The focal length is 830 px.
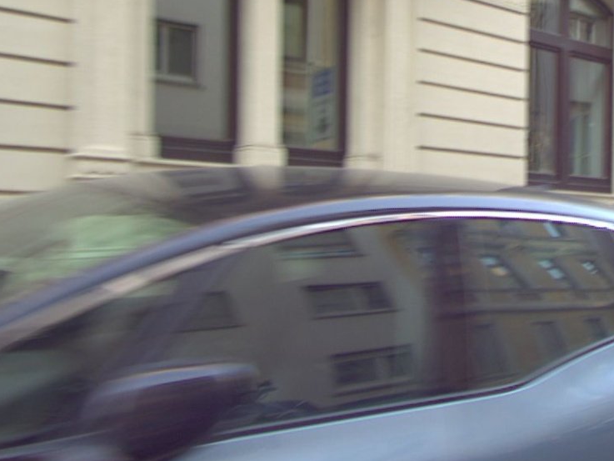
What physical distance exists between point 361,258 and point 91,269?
0.71 m

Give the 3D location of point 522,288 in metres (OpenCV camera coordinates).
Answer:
(0.65, 0.17, 2.43)

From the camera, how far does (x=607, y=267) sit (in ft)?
8.70

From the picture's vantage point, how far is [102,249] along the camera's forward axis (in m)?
1.73

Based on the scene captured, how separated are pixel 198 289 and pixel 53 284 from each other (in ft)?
5.63

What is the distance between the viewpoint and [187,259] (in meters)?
1.81

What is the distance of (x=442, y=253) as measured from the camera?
6.79ft

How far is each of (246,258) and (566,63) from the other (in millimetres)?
7231

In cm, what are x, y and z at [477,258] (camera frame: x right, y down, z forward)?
(45, 7, 216)

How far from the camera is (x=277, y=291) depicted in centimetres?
266

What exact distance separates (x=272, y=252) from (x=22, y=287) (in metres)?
0.54

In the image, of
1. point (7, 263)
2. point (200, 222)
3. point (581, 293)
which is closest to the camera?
point (7, 263)

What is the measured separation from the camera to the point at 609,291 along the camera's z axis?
252 cm

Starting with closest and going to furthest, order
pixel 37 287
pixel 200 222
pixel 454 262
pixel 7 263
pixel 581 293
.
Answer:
pixel 37 287 → pixel 7 263 → pixel 200 222 → pixel 454 262 → pixel 581 293

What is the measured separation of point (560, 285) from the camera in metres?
2.44

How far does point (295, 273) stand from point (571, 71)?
7124mm

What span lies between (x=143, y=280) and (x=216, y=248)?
177 millimetres

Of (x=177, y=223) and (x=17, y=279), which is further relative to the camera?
(x=177, y=223)

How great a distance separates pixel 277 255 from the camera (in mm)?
1879

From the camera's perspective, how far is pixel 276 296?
2.66 meters

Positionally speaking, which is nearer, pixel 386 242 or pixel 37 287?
pixel 37 287

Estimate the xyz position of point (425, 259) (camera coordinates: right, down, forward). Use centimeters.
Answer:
(30, 7, 205)

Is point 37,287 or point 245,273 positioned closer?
point 37,287
